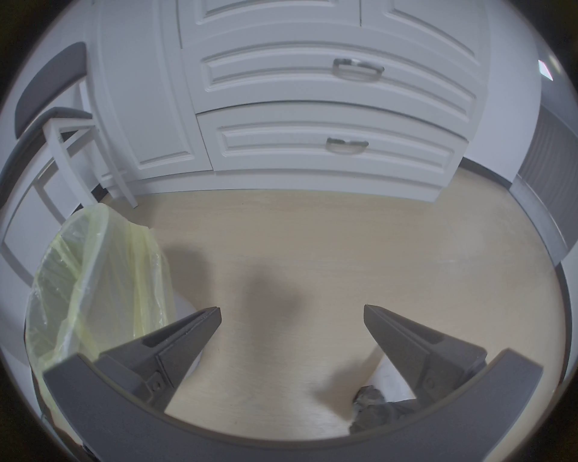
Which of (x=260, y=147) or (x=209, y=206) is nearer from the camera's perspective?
(x=260, y=147)

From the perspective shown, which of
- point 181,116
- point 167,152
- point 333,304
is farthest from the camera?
point 167,152

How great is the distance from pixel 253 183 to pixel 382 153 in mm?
400

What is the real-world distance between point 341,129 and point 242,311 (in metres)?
0.463

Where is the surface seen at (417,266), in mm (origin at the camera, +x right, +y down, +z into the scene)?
(310, 85, 305)

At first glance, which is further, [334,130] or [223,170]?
[223,170]

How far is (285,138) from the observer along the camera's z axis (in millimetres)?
371

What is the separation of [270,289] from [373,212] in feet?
1.179

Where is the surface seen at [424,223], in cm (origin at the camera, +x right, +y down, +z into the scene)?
(42.4, -2.5, 39.6)

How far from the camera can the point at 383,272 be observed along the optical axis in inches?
12.00

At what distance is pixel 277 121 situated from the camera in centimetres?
33.8

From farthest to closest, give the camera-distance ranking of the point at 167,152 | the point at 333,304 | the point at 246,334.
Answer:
the point at 167,152 > the point at 333,304 > the point at 246,334

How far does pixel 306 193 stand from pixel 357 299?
0.345 meters

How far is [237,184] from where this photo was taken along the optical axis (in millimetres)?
506

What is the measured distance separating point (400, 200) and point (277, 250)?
1.485 ft

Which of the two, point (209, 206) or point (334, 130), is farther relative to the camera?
point (209, 206)

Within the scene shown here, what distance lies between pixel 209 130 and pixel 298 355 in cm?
55.4

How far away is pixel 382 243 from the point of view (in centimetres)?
35.6

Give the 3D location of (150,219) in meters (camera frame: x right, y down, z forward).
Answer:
(-0.499, -0.044, 0.445)

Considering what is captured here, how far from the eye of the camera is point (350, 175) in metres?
0.439

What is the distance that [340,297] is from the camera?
278 millimetres

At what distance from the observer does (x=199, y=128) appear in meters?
0.352

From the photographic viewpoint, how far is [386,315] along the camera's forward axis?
0.070 metres
